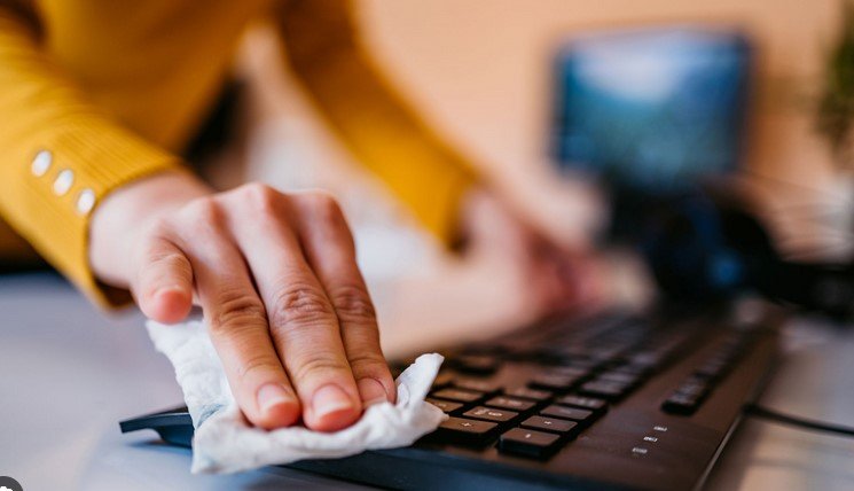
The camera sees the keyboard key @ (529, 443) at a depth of 39.6cm.
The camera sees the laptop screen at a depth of 165.8cm.
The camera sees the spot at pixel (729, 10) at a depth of 169.0cm.
